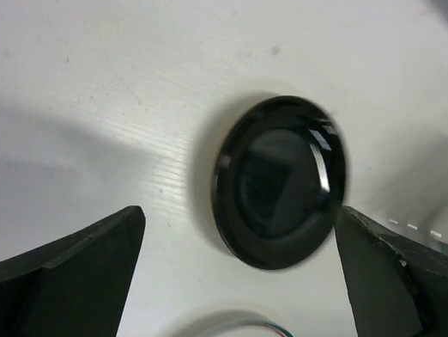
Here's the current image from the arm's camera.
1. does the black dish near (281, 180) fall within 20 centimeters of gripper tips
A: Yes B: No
A: Yes
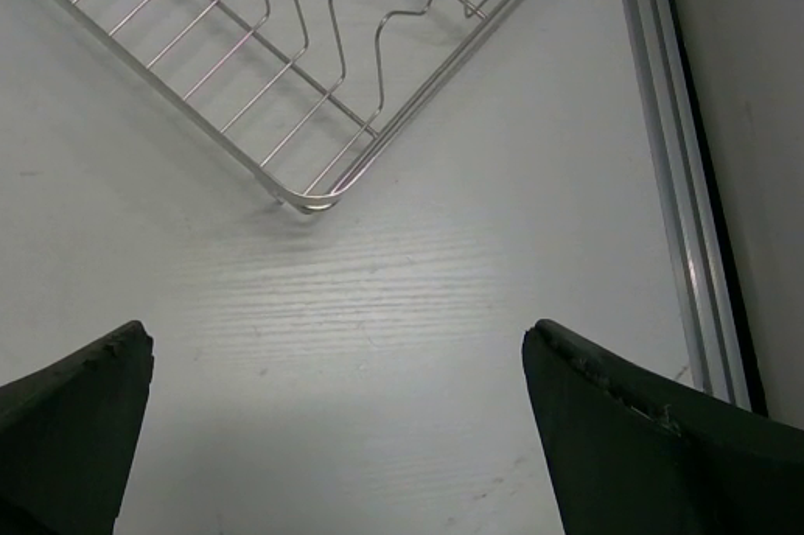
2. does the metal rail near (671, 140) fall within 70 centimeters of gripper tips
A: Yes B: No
A: Yes
